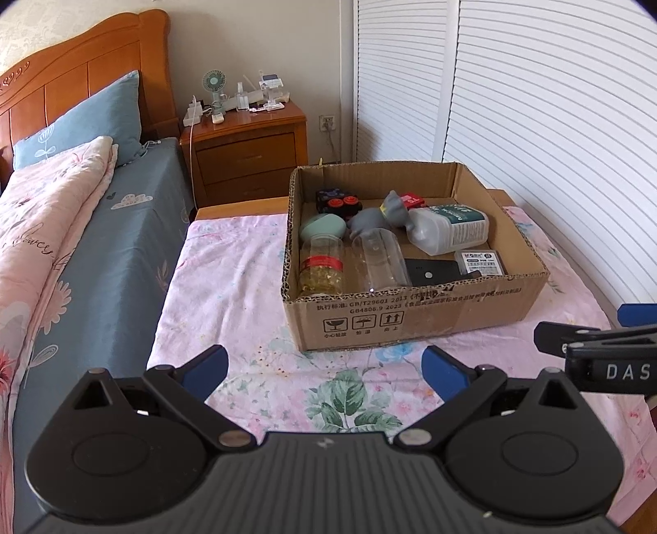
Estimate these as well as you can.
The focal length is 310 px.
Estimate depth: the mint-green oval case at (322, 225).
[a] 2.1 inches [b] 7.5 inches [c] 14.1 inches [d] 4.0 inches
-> [c] 14.1 inches
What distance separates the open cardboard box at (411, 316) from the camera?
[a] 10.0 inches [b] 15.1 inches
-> [a] 10.0 inches
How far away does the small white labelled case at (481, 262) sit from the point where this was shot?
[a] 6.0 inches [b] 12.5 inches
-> [b] 12.5 inches
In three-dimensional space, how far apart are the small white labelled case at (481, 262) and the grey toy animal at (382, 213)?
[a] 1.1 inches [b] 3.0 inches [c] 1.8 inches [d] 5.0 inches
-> [d] 5.0 inches
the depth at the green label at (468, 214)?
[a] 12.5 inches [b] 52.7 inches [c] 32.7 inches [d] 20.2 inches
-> [a] 12.5 inches
